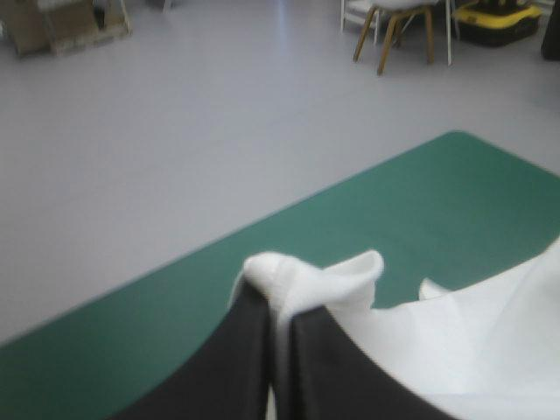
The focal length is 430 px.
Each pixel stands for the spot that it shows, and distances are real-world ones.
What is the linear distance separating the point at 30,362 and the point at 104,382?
0.388ft

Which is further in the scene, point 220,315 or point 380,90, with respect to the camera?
point 380,90

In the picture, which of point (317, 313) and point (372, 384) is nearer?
point (372, 384)

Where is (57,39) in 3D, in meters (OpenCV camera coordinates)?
(-1.770, -1.204, 3.534)

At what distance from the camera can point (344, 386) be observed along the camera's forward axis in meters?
0.067

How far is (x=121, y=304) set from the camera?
2.141ft

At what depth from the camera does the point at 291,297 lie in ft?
0.325

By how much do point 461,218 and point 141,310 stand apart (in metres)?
0.529

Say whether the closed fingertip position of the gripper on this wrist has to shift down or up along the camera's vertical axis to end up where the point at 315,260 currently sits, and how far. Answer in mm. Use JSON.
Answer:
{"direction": "down", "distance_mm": 80}

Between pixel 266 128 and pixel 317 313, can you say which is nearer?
pixel 317 313

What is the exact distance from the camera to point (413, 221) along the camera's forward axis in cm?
72.4

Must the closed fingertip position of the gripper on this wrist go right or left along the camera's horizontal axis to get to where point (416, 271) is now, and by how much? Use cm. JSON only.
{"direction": "right", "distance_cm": 20.4}

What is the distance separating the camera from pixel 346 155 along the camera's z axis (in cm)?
218.4

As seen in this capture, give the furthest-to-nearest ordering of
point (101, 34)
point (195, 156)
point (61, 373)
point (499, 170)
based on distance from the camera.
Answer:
point (101, 34) → point (195, 156) → point (499, 170) → point (61, 373)

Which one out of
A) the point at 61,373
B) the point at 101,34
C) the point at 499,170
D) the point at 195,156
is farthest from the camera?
the point at 101,34

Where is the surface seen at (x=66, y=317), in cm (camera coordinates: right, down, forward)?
(-31.0, 19.0, 64.4)

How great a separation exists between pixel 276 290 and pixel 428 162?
0.821 m

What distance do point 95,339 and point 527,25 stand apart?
3398 mm

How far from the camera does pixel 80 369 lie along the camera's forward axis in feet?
1.878

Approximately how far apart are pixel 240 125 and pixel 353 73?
37.82 inches

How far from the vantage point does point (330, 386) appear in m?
0.067

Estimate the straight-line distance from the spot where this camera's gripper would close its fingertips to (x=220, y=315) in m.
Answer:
0.528

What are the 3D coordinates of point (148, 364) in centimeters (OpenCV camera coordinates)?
(-16.7, 23.0, 56.9)

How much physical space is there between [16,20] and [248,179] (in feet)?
8.545

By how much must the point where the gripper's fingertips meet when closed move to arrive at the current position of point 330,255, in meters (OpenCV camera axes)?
(0.083, 0.074, 0.557)

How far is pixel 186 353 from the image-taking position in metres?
0.577

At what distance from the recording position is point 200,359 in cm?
7.6
